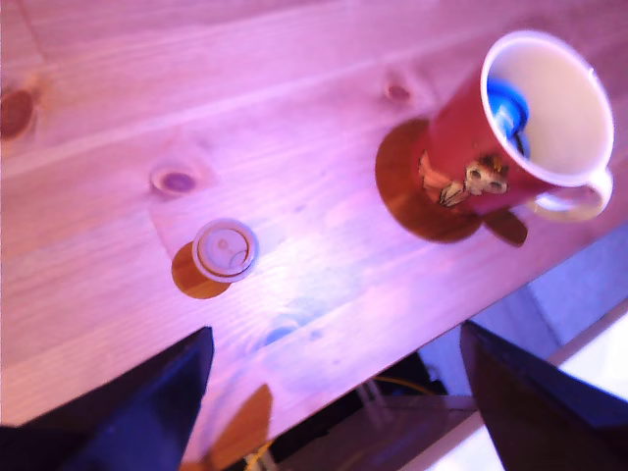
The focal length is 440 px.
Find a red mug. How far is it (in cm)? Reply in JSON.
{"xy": [472, 171], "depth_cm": 23.8}
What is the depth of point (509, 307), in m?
1.208
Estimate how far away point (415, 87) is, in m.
0.308
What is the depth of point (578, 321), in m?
1.269
